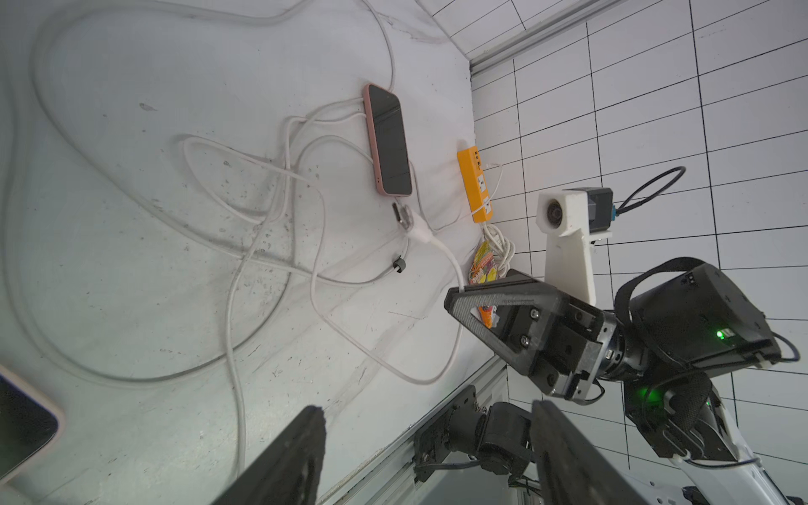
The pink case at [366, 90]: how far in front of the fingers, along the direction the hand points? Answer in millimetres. The forward distance from the fingertips along the approach axis to the pink case at [366, 90] is 388 millimeters.
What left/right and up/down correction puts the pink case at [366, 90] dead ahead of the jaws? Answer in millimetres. To point right at the pink case at [366, 90], I need to shift 72 millimeters left and 100 millimeters up.
